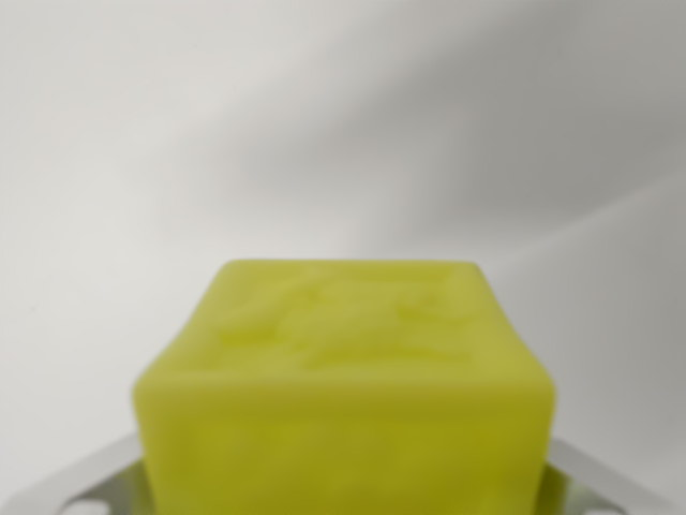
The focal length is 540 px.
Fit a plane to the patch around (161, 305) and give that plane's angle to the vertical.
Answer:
90°.
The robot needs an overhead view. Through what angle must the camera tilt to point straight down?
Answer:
17°.
